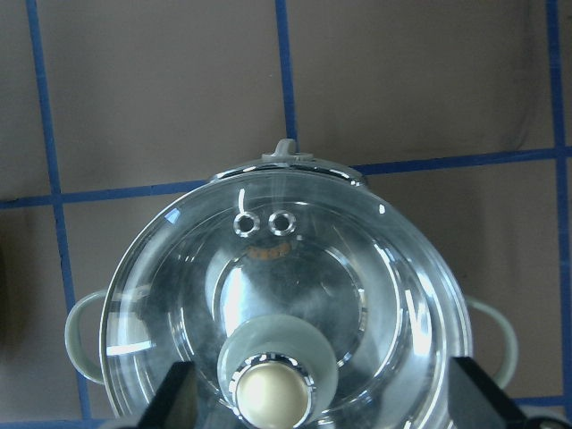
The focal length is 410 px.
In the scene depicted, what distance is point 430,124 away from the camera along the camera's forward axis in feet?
1.257

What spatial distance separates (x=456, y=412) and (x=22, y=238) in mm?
436

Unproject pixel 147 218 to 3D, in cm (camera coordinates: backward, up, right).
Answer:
(-41.0, -0.7, -14.3)

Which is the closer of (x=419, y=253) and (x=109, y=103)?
(x=419, y=253)

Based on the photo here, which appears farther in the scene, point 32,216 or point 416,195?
point 32,216

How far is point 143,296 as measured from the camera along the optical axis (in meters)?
0.286

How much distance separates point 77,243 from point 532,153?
448 mm

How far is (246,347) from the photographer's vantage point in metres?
0.228

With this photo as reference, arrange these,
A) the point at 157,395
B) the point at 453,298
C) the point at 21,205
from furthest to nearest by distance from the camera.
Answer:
the point at 21,205, the point at 453,298, the point at 157,395

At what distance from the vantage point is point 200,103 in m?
0.397

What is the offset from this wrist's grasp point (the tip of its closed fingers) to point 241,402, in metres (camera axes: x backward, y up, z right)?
(-0.055, -0.039, -0.037)

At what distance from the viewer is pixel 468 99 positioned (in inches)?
14.93

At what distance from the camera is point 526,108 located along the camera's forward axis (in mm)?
376

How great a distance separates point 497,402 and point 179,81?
0.372m

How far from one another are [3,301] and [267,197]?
0.341 m

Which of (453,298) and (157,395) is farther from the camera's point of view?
(453,298)

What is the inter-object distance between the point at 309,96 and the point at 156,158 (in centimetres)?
16.0

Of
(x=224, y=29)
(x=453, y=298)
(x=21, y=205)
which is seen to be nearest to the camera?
(x=453, y=298)

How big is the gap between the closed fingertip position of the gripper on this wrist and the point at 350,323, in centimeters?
13.7

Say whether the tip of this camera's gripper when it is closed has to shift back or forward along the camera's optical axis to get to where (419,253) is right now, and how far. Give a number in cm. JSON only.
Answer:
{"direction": "forward", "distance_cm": 9.8}

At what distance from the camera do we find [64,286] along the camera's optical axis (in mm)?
422

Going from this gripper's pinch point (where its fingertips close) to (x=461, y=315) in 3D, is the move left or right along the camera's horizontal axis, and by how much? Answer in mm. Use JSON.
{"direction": "right", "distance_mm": 95}

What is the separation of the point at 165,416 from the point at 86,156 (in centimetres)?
36.0

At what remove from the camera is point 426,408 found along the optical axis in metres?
0.272

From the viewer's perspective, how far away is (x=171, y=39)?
0.393m

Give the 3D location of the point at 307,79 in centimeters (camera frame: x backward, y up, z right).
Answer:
(-38.8, 12.4, 1.5)

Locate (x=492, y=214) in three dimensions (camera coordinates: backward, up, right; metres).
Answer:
(-0.386, -0.002, 0.187)
